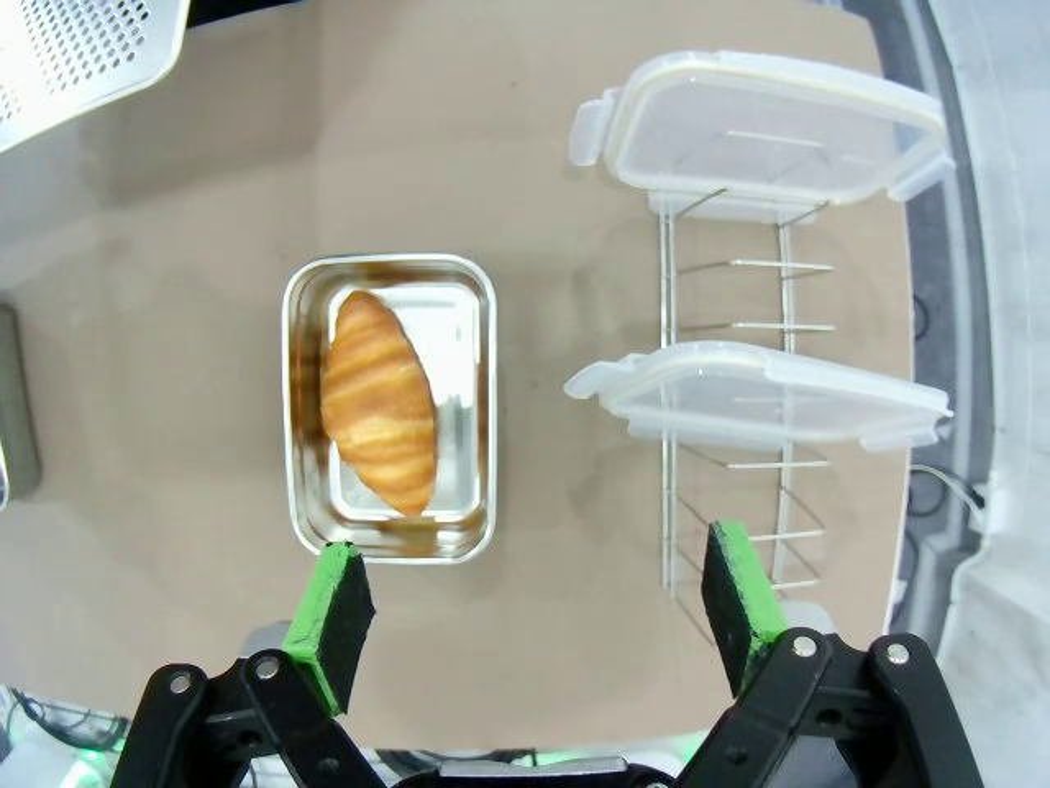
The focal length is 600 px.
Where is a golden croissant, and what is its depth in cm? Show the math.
Position in the image: (378, 401)
Edges: (378, 297), (378, 494)
Span in the image = 494 − 297 = 197 px
Real span ≈ 12.5 cm
Depth = focal length × real span ÷ span in the image = 600 × 12.5 ÷ 197 = 38.1 cm
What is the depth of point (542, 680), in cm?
42.9
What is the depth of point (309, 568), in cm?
41.0
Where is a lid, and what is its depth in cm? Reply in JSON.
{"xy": [793, 386], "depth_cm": 24.2}
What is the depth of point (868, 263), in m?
0.395
